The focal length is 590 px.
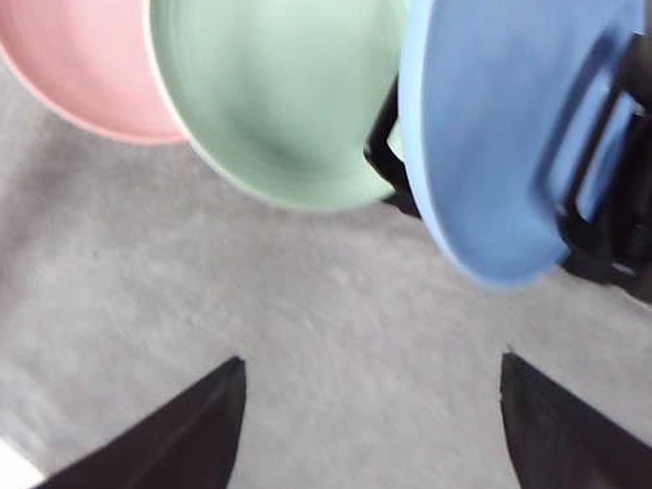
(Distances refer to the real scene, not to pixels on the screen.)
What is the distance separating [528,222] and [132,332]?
0.293 metres

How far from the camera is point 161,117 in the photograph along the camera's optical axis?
427 mm

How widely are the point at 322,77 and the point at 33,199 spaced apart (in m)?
0.308

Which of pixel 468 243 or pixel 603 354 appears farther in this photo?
pixel 603 354

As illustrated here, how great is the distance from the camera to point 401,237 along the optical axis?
38.1cm

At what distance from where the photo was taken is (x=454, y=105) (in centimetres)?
26.1

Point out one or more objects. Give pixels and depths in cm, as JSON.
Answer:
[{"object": "blue plate", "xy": [518, 90], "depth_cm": 29.5}]

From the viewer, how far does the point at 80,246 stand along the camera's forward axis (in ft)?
1.628

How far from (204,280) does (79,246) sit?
0.430ft

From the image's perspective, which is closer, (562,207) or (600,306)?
(562,207)

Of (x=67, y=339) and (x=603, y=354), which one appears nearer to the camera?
(x=603, y=354)

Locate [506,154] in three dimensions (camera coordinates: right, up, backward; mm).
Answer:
(95, 47, -304)

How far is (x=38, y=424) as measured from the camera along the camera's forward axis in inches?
18.06

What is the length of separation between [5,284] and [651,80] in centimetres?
50.6

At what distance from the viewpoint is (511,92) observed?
29.1 cm

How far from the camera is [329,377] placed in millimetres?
372

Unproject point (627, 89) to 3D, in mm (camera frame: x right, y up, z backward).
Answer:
(165, 85, -312)

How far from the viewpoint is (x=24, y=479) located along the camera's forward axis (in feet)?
1.477
